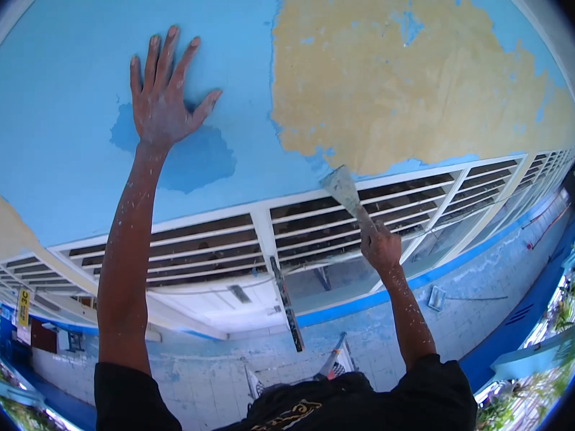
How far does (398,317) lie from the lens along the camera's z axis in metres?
0.406

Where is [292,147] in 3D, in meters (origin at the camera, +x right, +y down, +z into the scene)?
(0.011, -0.128, 0.405)

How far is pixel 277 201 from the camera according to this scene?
53.1cm

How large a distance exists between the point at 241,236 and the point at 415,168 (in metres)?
0.562

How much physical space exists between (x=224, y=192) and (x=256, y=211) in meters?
0.109

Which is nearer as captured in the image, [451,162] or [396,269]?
[396,269]

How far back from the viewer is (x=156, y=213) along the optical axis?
0.453m

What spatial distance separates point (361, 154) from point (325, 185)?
0.355ft

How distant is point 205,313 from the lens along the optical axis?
5.592ft

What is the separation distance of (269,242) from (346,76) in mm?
506

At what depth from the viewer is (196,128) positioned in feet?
0.962

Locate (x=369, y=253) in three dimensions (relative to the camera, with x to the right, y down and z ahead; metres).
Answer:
(0.184, 0.086, 0.468)

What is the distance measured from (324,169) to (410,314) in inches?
14.67

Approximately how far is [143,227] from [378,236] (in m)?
0.436

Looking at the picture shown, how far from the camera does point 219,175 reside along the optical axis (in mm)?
418

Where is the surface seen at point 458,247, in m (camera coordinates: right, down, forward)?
(1.686, 0.331, 1.671)

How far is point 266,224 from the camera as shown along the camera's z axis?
0.601 m

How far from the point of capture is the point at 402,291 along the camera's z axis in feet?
1.366

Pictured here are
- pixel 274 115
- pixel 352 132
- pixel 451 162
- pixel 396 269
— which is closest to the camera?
pixel 274 115

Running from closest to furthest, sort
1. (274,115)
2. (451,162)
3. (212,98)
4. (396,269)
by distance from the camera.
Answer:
(212,98) → (274,115) → (396,269) → (451,162)

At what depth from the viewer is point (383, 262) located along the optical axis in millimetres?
448

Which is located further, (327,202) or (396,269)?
(327,202)

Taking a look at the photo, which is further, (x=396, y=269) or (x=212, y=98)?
(x=396, y=269)
